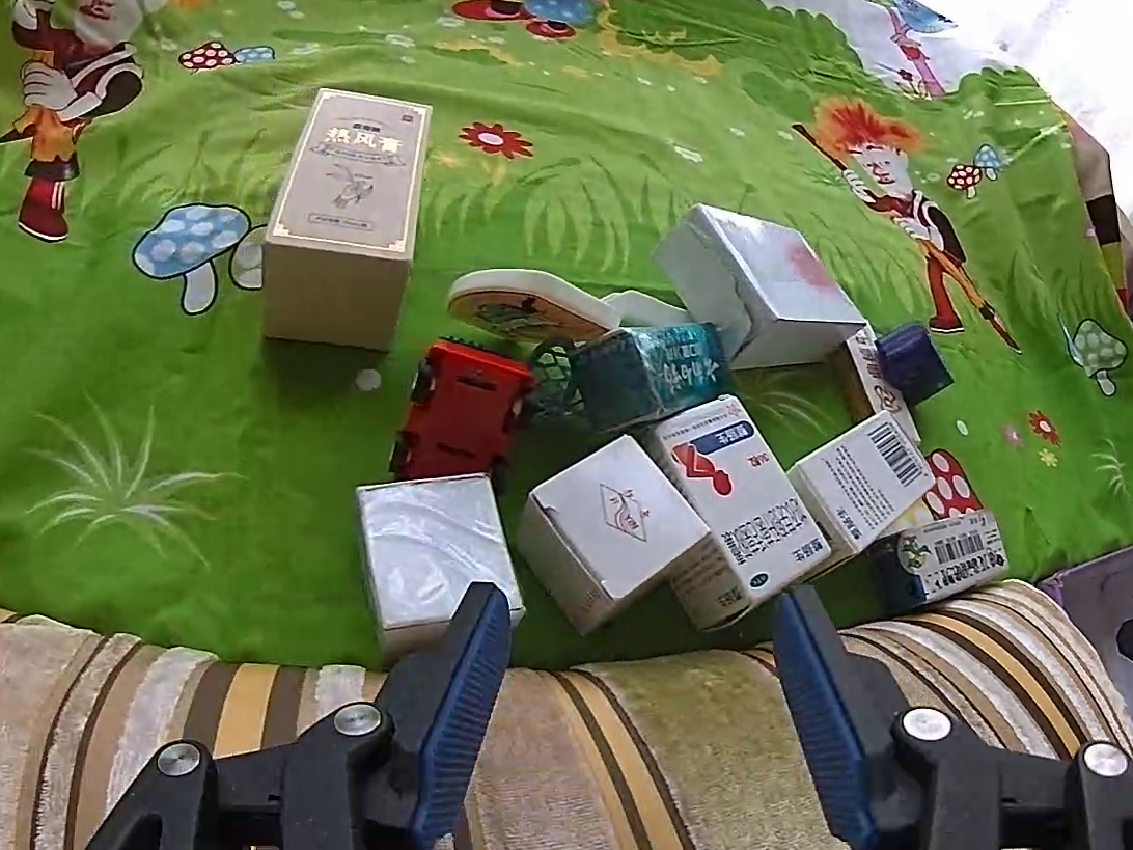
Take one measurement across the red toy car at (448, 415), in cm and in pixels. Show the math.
Real span: about 3.1 cm
Edge pixels: (413, 404), (510, 436)
Span in the image = sqrt((510 - 413)^2 + (436 - 404)^2) = 102 px
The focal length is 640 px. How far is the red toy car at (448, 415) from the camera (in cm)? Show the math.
Distance from the camera = focal length * real span / span in the image = 640 * 3.1 / 102 = 19.5 cm
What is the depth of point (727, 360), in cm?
25.8
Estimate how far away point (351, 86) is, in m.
0.30
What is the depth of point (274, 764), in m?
0.07
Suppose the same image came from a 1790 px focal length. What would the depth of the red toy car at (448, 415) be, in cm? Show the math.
Distance from the camera = focal length * real span / span in the image = 1790 * 3.1 / 102 = 54.4 cm
